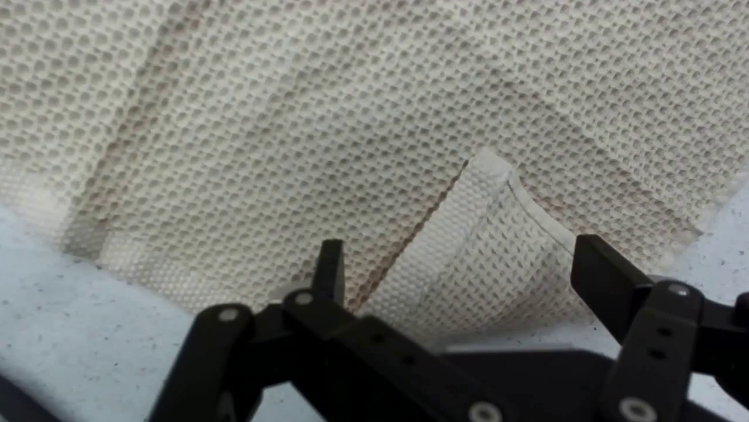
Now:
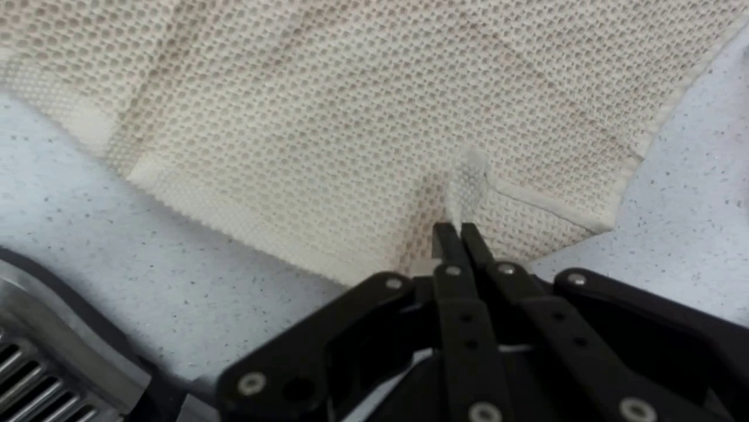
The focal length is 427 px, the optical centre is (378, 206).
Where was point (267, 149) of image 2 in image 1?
[255, 231]
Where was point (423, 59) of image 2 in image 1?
[444, 124]
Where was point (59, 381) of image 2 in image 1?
out of view
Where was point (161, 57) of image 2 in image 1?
[122, 128]
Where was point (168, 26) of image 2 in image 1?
[130, 91]
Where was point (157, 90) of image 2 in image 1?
[118, 165]
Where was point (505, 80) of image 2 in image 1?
[545, 146]
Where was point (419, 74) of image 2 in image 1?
[439, 141]
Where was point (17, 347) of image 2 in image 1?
out of view
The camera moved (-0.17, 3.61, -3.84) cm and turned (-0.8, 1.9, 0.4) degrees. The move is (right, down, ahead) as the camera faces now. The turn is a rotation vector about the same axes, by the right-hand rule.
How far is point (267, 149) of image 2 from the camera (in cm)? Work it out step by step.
In image 1: (255, 231)
Lens distortion: small
Without the rotation = (255, 231) rotated by (0.8, -1.9, -0.4) degrees = (240, 226)
Disparity in y = 226 - 149 = 77 px
Pixels from centre = 226 - 206 = 20 px
Depth = (focal length · move down - pixels from centre · move ahead) / disparity = (427 · 3.61 - 20 · (-3.84)) / 77 = (1541.47 - (-76.8)) / 77 = 1618.27 / 77 = 21.0 cm
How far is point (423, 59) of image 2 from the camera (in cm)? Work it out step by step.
In image 1: (444, 124)
Lens distortion: small
Without the rotation = (444, 124) rotated by (0.8, -1.9, -0.4) degrees = (429, 118)
Disparity in y = 118 - 59 = 59 px
Pixels from centre = 118 - 206 = -88 px
Depth = (focal length · move down - pixels from centre · move ahead) / disparity = (427 · 3.61 - (-88) · (-3.84)) / 59 = (1541.47 - 337.92) / 59 = 1203.55 / 59 = 20.4 cm
